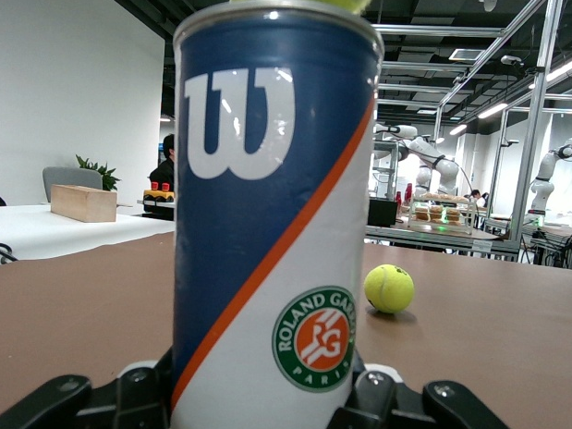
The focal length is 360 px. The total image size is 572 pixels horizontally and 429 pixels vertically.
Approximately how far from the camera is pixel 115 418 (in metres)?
0.09

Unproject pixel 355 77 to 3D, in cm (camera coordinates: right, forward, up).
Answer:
(1.9, 9.9, 3.8)

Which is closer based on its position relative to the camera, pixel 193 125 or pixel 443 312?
pixel 193 125

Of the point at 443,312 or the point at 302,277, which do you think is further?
the point at 443,312

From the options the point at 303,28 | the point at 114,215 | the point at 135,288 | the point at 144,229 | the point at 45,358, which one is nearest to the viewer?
the point at 303,28

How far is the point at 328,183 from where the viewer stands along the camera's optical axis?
0.323ft

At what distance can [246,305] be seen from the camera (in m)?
0.10

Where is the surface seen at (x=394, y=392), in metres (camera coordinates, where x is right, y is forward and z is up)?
(0.033, 0.107, -0.054)

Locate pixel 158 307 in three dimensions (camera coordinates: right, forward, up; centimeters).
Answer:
(-15.5, 43.3, -11.3)

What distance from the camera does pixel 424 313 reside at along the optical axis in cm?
50.5

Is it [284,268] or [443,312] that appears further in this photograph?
[443,312]

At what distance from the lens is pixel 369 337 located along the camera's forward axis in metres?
0.41

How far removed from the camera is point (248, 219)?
0.10 m

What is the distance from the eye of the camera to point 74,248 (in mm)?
725

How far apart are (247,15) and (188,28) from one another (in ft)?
0.06

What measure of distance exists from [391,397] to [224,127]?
9.1 cm

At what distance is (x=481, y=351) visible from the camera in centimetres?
39.2

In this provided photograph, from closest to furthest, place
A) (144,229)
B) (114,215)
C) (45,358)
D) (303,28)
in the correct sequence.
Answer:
(303,28), (45,358), (144,229), (114,215)

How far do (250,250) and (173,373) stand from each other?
2.01 inches

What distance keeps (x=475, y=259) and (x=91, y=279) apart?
98.6 centimetres

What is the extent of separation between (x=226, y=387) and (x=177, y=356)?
21 millimetres

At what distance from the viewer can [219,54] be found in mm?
95

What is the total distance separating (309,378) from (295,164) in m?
0.06
